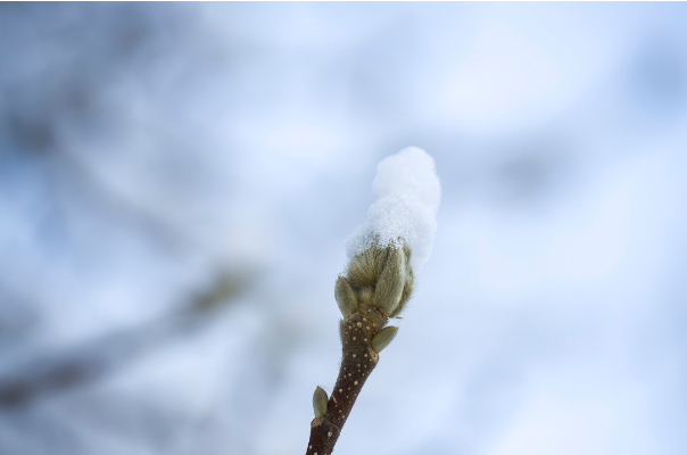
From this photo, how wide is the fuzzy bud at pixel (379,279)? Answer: 0.014 metres.
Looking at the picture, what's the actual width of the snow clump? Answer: 0.012 metres.
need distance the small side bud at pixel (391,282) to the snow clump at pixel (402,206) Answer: 0.016 metres.
